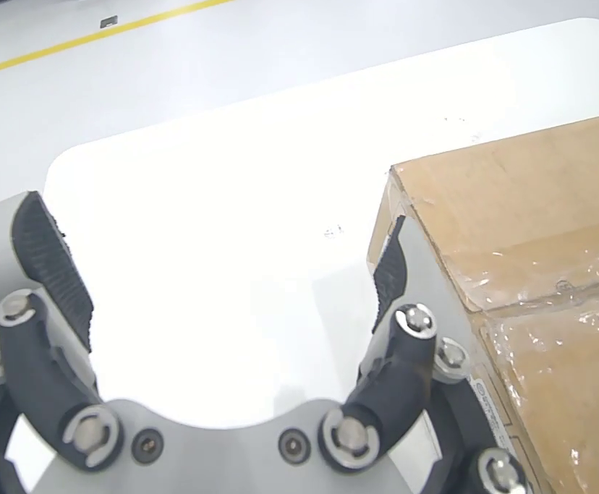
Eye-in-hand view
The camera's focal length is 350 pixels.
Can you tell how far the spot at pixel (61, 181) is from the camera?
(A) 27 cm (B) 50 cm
B
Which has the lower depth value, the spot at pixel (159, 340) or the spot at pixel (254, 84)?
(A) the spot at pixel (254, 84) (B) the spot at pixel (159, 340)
B
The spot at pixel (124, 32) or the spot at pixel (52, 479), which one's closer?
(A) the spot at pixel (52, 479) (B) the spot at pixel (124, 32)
A
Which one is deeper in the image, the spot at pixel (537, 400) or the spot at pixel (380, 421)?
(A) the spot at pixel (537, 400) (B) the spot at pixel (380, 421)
A
